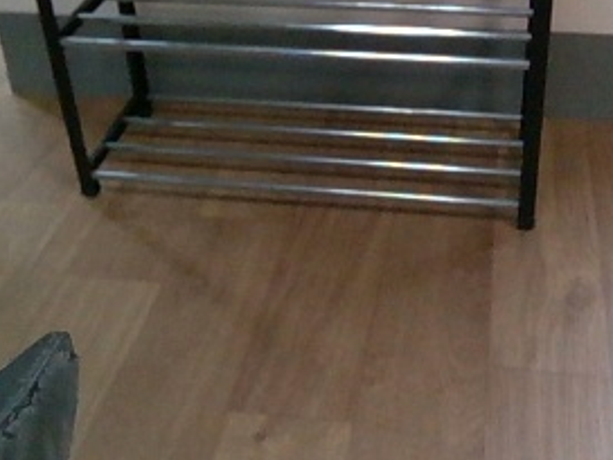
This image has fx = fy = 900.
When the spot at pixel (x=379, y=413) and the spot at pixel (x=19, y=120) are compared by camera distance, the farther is the spot at pixel (x=19, y=120).
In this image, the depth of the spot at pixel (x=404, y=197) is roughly 98.2 centimeters.
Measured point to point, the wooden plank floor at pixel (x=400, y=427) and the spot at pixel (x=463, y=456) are 5.7 centimeters apart.
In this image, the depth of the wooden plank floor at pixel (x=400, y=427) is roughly 73.9 centimeters.
